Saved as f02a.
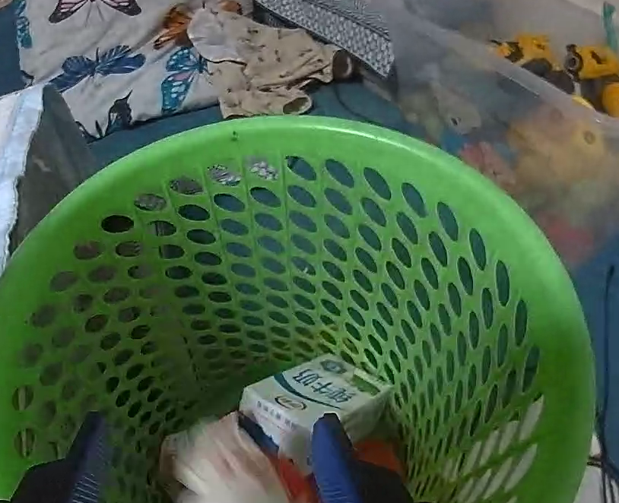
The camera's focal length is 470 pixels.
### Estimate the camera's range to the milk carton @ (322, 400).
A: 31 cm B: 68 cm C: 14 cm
A

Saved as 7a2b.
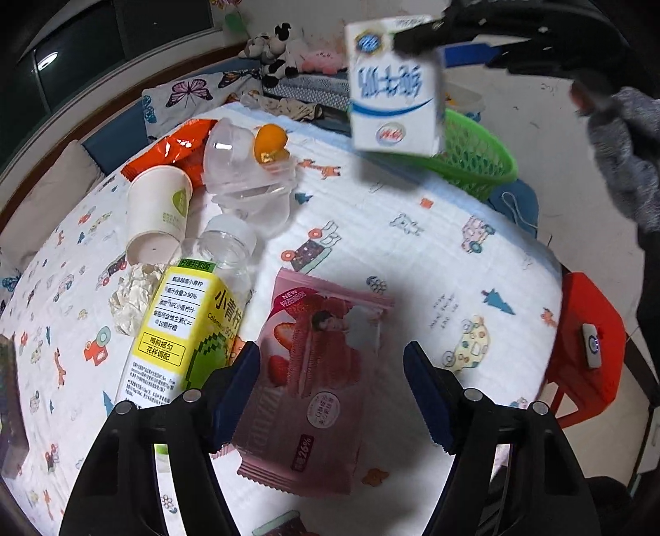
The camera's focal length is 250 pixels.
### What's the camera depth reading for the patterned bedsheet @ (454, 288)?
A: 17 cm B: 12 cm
A

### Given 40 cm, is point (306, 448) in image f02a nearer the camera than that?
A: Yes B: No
A

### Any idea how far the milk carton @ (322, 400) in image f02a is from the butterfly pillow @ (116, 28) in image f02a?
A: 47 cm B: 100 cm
B

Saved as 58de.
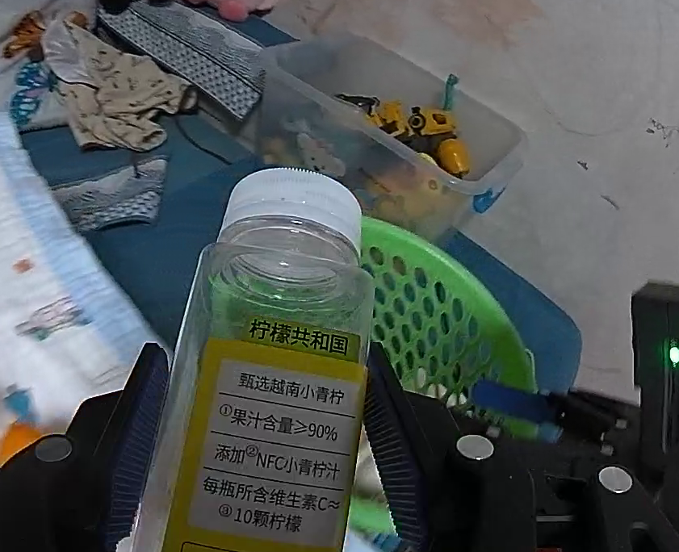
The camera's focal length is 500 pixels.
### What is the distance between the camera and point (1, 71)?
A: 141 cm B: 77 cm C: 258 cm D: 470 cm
B

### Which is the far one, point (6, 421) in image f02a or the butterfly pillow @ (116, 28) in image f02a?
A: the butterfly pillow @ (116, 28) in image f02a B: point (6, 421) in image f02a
A

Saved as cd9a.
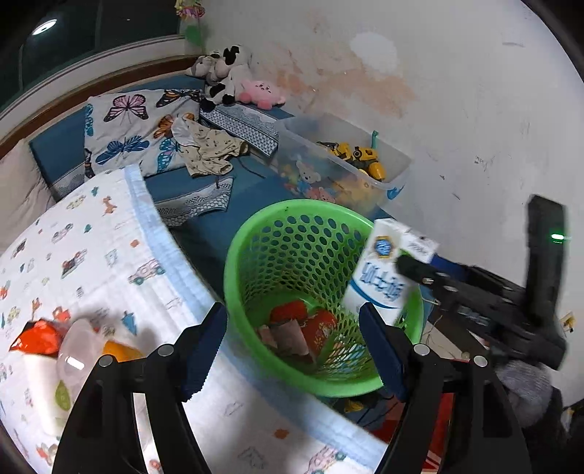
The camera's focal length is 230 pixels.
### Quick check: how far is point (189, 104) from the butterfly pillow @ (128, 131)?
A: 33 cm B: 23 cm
A

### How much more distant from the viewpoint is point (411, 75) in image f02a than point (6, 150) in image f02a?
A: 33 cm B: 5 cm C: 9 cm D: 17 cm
A

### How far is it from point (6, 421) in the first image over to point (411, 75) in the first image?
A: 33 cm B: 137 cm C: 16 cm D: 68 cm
D

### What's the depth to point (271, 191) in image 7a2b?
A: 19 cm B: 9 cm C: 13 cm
A

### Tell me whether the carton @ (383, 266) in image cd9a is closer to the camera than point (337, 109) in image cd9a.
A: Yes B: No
A

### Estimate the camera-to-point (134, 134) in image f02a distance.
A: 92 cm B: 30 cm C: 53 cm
A

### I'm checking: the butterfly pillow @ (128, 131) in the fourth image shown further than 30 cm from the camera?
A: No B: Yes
B

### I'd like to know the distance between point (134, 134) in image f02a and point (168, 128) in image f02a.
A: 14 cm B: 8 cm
B

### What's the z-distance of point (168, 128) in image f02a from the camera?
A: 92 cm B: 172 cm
A

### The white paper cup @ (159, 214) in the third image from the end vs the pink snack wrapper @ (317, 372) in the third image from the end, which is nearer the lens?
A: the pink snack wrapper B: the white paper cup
A

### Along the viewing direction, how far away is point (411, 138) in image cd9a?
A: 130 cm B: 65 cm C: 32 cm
B

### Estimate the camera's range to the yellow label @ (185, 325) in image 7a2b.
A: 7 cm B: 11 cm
B

